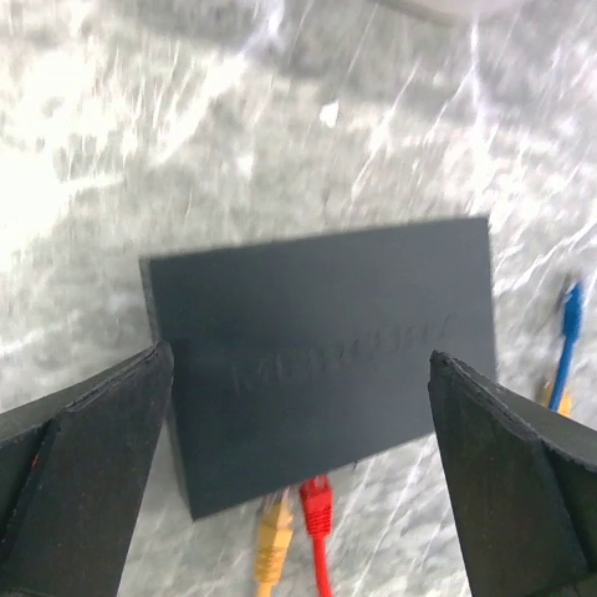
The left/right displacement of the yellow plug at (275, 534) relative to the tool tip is 1.2 centimetres left.
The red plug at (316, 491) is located 9.2 centimetres from the end effector's fingertips.
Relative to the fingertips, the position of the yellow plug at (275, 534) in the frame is lower.
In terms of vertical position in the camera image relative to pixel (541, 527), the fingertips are further up.
